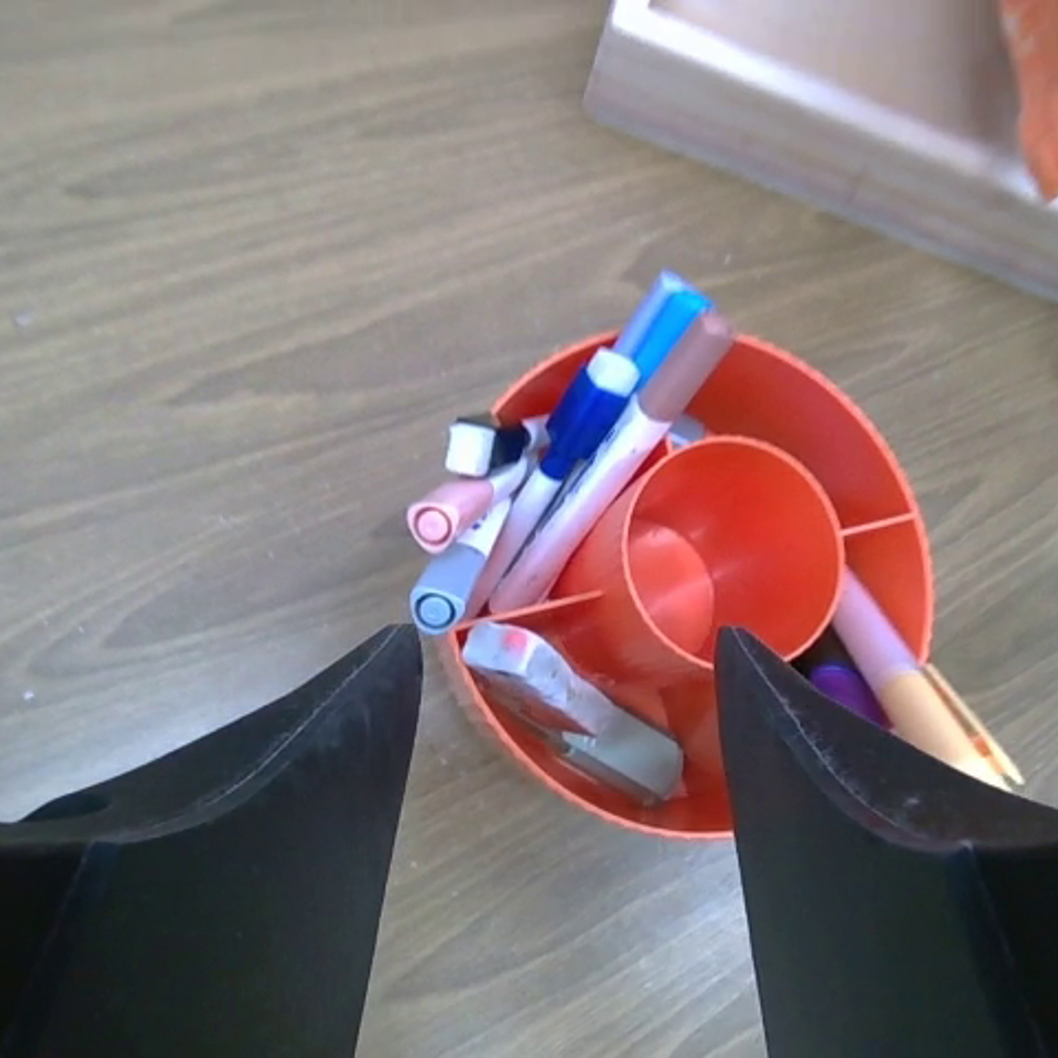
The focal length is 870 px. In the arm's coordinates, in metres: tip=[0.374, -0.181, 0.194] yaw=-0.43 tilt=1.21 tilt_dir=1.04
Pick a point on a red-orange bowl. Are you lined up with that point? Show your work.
Red-orange bowl: at (862, 474)
Spot straight below the gripper: (492, 712)
Gap right in the image ≈ 0.118 m
Gap up in the image ≈ 0.081 m
Image right, in the arm's axes = (cos(yaw), sin(yaw)) = (cos(-0.43), sin(-0.43)) = (0.909, -0.417)
Image up, in the arm's axes = (-sin(yaw), cos(yaw)) = (0.417, 0.909)
Move = gap right * image right + gap up * image up = 0.118 * (0.909, -0.417) + 0.081 * (0.417, 0.909) = (0.141, 0.024) m
Goal = tip + move = (0.374, -0.181) + (0.141, 0.024) = (0.515, -0.157) m
Length of the move = sqrt(0.141^2 + 0.024^2) = 0.143 m
Lined up (within 0.02 m)? 0.143 >= 0.02, so no
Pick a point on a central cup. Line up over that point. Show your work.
Central cup: at (713, 552)
Spot straight below the gripper: (492, 712)
Gap right in the image ≈ 0.076 m
Gap up in the image ≈ 0.060 m
Image right, in the arm's axes = (cos(yaw), sin(yaw)) = (cos(-0.43), sin(-0.43)) = (0.909, -0.417)
Image up, in the arm's axes = (-sin(yaw), cos(yaw)) = (0.417, 0.909)
Move = gap right * image right + gap up * image up = 0.076 * (0.909, -0.417) + 0.060 * (0.417, 0.909) = (0.094, 0.023) m
Goal = tip + move = (0.374, -0.181) + (0.094, 0.023) = (0.468, -0.158) m
Length of the move = sqrt(0.094^2 + 0.023^2) = 0.097 m
Already lined up (within 0.02 m)? 0.097 >= 0.02, so no
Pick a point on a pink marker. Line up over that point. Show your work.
Pink marker: at (873, 629)
Spot straight below the gripper: (492, 712)
Gap right in the image ≈ 0.108 m
Gap up in the image ≈ 0.026 m
Image right, in the arm's axes = (cos(yaw), sin(yaw)) = (cos(-0.43), sin(-0.43)) = (0.909, -0.417)
Image up, in the arm's axes = (-sin(yaw), cos(yaw)) = (0.417, 0.909)
Move = gap right * image right + gap up * image up = 0.108 * (0.909, -0.417) + 0.026 * (0.417, 0.909) = (0.109, -0.021) m
Goal = tip + move = (0.374, -0.181) + (0.109, -0.021) = (0.483, -0.202) m
Length of the move = sqrt(0.109^2 + (-0.021)^2) = 0.111 m
Already lined up (within 0.02 m)? 0.111 >= 0.02, so no
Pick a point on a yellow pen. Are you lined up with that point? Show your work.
Yellow pen: at (951, 737)
Spot straight below the gripper: (492, 712)
Gap right in the image ≈ 0.103 m
Gap up in the image ≈ -0.009 m
Image right, in the arm's axes = (cos(yaw), sin(yaw)) = (cos(-0.43), sin(-0.43)) = (0.909, -0.417)
Image up, in the arm's axes = (-sin(yaw), cos(yaw)) = (0.417, 0.909)
Move = gap right * image right + gap up * image up = 0.103 * (0.909, -0.417) + (-0.009) * (0.417, 0.909) = (0.090, -0.051) m
Goal = tip + move = (0.374, -0.181) + (0.090, -0.051) = (0.464, -0.232) m
Length of the move = sqrt(0.090^2 + (-0.051)^2) = 0.103 m
Lined up (within 0.02 m)? 0.103 >= 0.02, so no
